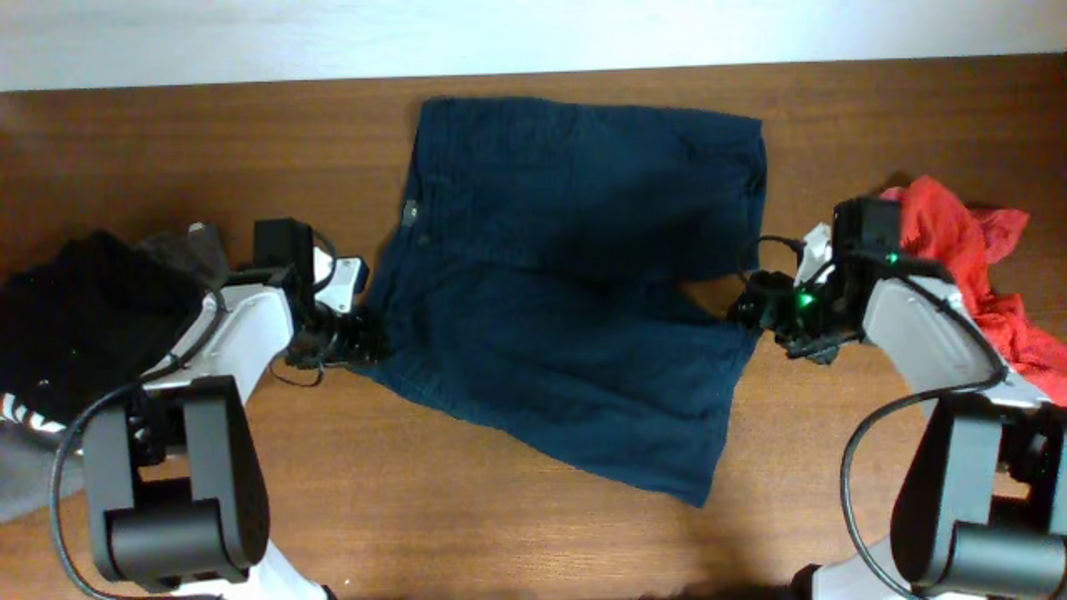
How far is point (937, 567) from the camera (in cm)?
46.0
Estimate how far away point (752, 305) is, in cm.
82.5
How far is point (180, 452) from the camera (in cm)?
51.6
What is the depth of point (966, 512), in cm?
45.6
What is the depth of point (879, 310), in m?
0.627
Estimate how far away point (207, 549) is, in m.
0.473
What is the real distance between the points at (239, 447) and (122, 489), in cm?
7.2
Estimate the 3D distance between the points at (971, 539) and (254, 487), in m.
0.452
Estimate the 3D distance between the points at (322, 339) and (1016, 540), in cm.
61.9
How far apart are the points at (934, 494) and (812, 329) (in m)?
0.329
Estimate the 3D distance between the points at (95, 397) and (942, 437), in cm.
52.9
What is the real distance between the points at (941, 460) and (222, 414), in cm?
44.4
